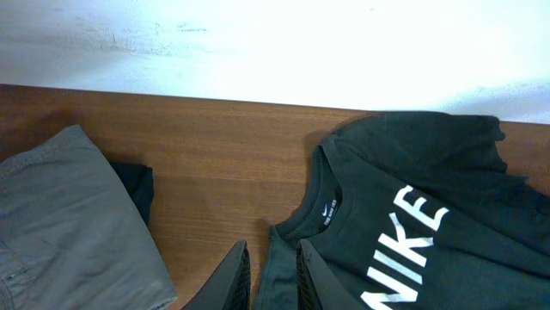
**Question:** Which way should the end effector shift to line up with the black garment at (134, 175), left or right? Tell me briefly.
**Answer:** From the hand's current position, the black garment at (134, 175) is to the left.

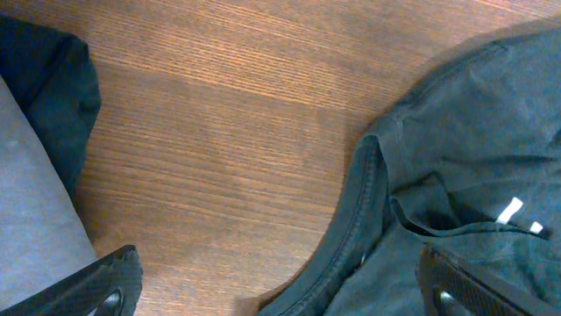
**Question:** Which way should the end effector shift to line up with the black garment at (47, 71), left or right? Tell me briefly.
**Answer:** From the hand's current position, the black garment at (47, 71) is to the left.

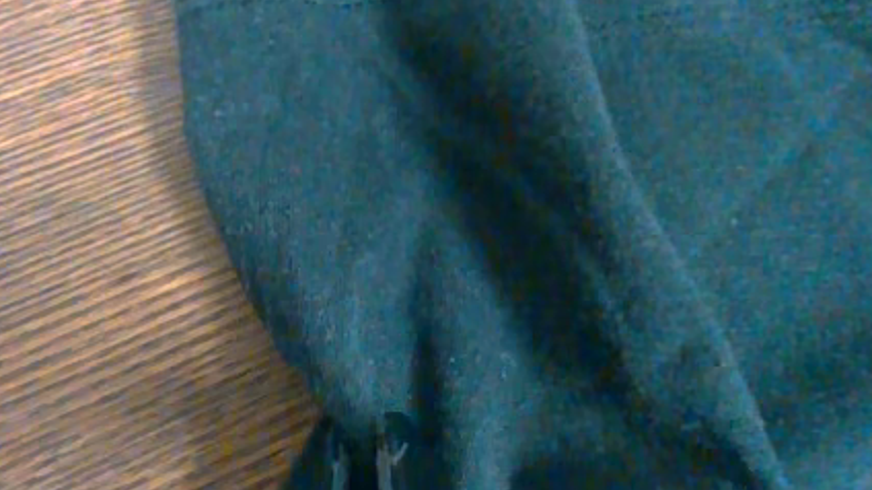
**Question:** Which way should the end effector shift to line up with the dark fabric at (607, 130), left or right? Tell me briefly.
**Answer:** From the hand's current position, the dark fabric at (607, 130) is to the right.

